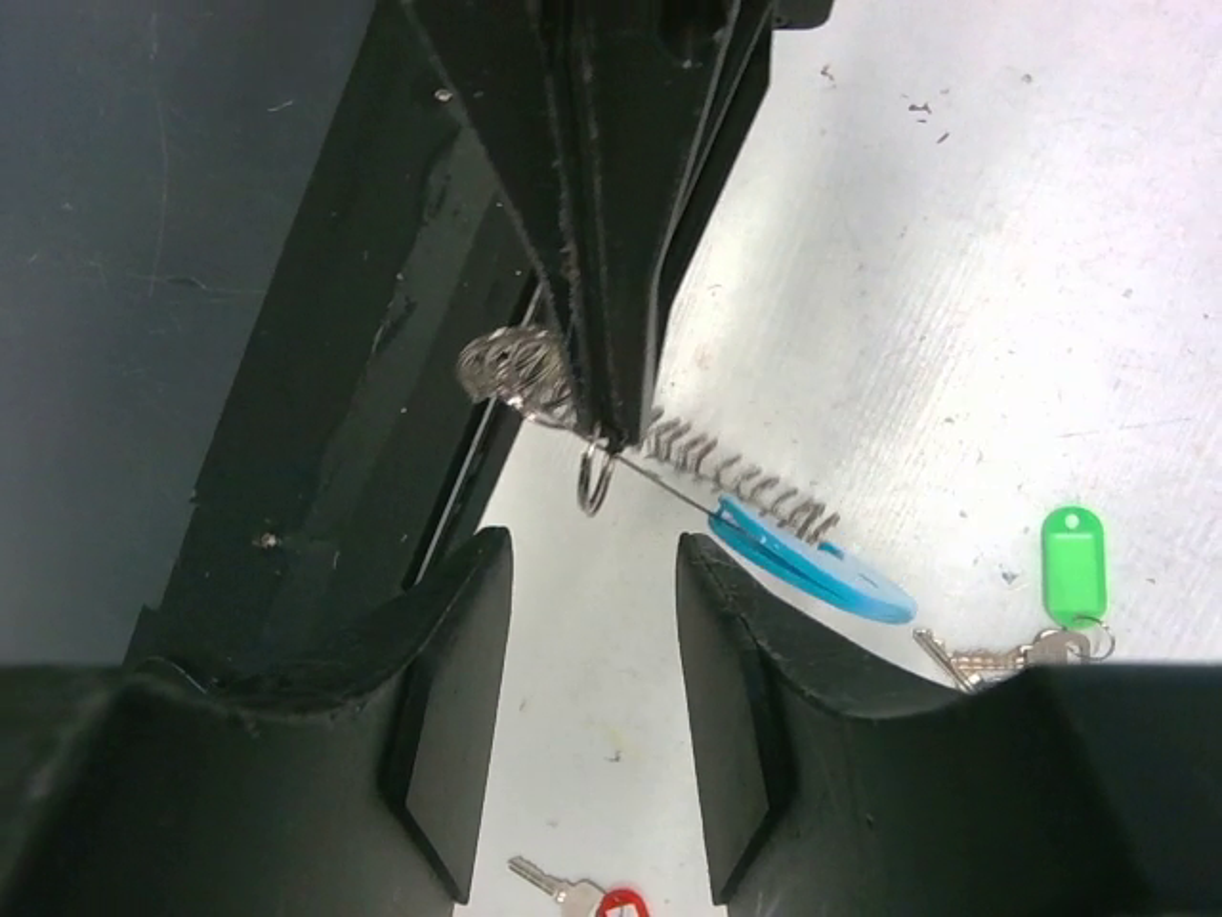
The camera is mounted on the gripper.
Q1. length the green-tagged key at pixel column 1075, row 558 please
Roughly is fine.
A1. 5cm

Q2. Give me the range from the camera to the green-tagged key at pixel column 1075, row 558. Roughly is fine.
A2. 30cm

